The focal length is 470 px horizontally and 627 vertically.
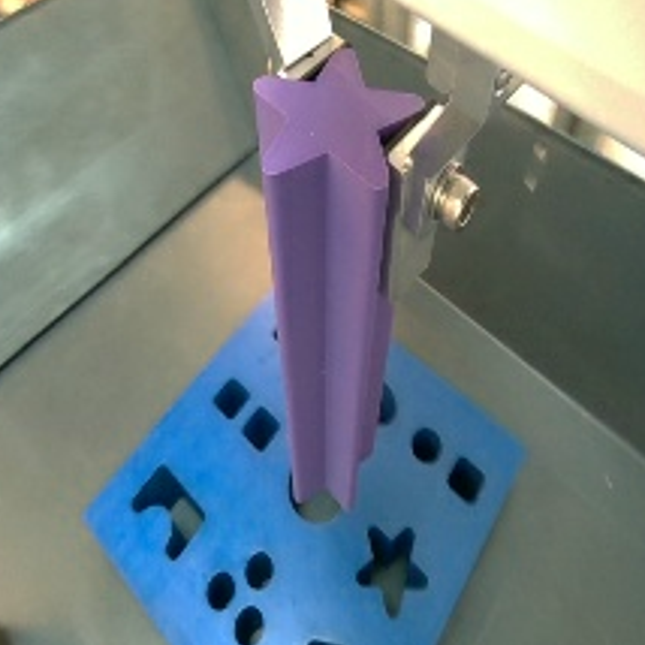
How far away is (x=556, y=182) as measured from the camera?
352 mm

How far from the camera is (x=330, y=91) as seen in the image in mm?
124

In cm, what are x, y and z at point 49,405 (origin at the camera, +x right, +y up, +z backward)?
(-25.1, -5.8, -43.5)

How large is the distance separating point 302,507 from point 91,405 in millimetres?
212

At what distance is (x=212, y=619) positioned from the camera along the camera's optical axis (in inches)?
11.77

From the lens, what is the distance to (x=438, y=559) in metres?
0.310

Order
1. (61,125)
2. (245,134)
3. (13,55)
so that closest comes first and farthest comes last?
(13,55) → (61,125) → (245,134)

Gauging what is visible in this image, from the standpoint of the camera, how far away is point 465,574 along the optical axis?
304 mm

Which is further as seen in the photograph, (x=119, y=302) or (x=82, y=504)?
(x=119, y=302)

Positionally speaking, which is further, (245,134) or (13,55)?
(245,134)

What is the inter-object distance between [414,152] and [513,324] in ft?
1.162

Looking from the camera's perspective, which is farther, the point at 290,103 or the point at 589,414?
the point at 589,414

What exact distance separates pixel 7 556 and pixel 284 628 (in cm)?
23.9

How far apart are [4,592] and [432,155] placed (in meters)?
0.412

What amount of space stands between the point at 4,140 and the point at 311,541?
39.5 cm

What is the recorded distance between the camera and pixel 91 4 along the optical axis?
18.36 inches

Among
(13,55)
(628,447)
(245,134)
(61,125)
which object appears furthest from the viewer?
(245,134)

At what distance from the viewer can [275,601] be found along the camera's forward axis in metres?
0.303

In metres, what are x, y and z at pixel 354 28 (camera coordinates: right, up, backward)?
(0.030, 0.208, -0.442)

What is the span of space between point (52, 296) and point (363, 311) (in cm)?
45.0

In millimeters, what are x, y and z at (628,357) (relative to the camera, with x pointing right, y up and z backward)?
(239, -20, -360)

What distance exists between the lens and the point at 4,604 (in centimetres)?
35.7

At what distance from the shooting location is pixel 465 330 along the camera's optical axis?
0.455 meters
